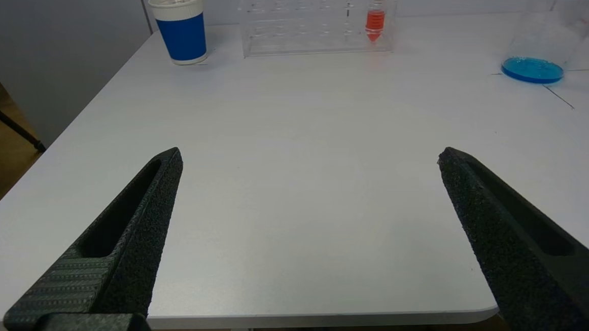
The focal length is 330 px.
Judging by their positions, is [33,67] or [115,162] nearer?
[115,162]

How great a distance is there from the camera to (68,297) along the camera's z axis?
0.209 ft

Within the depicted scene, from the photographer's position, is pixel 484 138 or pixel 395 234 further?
pixel 484 138

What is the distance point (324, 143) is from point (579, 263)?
285mm

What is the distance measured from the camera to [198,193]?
30.3cm

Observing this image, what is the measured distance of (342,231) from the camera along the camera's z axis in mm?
263

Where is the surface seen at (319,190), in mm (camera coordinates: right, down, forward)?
(23, 23, 299)

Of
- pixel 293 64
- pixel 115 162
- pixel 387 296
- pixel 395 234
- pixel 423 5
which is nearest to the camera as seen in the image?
pixel 387 296

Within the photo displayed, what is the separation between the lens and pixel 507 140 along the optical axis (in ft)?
1.126

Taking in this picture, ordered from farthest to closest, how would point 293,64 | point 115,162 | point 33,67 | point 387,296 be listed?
point 33,67 > point 293,64 > point 115,162 > point 387,296

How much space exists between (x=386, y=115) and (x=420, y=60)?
172 millimetres

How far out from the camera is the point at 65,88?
2.706 feet

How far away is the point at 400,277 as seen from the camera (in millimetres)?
230

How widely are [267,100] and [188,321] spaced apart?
285 mm

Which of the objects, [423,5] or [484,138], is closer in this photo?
[484,138]

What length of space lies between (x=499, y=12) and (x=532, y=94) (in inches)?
13.49

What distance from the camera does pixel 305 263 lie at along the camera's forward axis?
0.242 meters

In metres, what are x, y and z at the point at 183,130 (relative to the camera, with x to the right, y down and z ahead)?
(-0.132, -0.042, 0.384)

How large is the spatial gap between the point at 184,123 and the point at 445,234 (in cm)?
30.4

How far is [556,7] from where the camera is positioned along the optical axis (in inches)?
15.56

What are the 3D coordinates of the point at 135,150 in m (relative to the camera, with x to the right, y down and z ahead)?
(-0.178, -0.017, 0.359)

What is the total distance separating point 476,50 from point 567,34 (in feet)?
0.407

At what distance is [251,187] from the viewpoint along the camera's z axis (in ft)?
1.002
